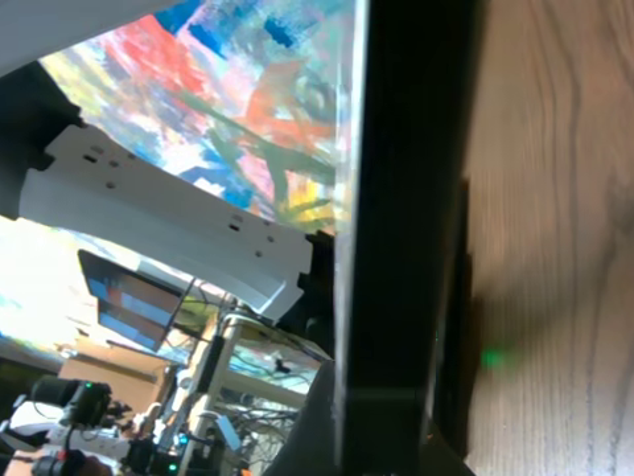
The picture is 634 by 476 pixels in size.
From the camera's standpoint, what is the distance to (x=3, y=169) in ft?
0.87

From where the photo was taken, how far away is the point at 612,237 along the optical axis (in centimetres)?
28.4

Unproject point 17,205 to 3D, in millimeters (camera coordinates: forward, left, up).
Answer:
(279, 186, 20)

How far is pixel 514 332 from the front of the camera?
1.097 feet

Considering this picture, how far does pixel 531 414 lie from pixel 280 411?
1510 millimetres

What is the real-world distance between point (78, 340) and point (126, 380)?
0.50 meters

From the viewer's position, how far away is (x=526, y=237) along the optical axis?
36.5 cm

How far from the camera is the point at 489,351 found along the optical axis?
35.4 cm

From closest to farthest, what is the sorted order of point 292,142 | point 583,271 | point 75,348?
1. point 583,271
2. point 292,142
3. point 75,348

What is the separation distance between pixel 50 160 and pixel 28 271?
2.50 metres

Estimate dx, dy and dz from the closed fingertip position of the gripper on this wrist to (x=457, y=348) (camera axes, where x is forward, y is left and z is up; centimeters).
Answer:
(28.8, -12.2, -6.6)

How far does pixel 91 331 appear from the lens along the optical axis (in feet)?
10.14

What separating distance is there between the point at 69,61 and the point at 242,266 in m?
1.00

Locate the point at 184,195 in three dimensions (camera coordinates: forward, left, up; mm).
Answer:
(322, 97, 32)

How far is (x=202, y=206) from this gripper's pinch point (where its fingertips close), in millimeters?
253

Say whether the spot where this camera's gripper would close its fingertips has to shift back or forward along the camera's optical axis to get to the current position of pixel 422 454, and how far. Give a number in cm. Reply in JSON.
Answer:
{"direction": "back", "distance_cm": 3.5}

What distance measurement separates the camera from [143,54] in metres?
0.96

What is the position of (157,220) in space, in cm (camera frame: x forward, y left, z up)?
(30.2, 10.8, 1.2)

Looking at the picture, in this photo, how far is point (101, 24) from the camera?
0.672 feet

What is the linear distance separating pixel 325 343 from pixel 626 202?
24.4cm

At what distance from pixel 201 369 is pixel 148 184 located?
1299 mm

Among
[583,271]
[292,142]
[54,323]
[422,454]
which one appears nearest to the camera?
[422,454]

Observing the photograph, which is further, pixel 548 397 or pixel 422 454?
pixel 548 397

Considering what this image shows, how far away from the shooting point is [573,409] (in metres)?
0.26

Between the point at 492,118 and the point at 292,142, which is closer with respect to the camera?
the point at 492,118

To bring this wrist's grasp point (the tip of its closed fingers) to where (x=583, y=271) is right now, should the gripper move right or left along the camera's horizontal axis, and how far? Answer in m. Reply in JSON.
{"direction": "right", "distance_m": 0.186}
